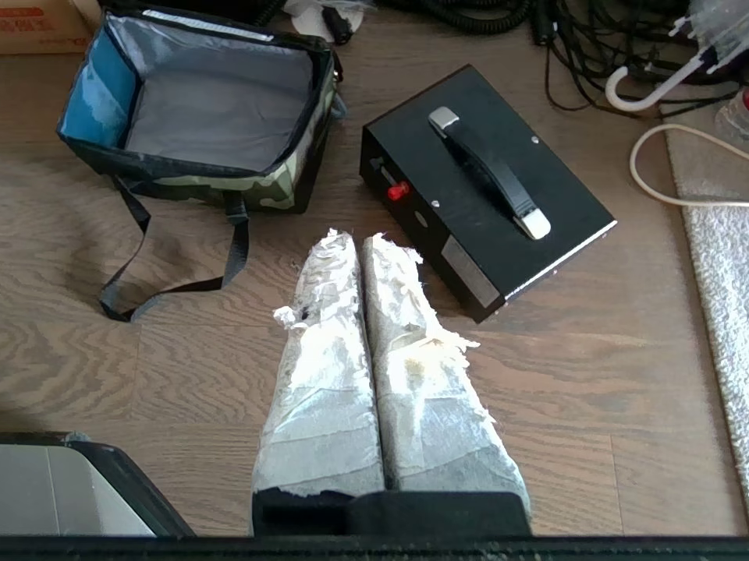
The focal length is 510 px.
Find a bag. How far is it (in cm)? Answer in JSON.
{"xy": [197, 118], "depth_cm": 79.0}
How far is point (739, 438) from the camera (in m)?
0.64
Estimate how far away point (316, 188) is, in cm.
75.5
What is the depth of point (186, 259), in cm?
73.1
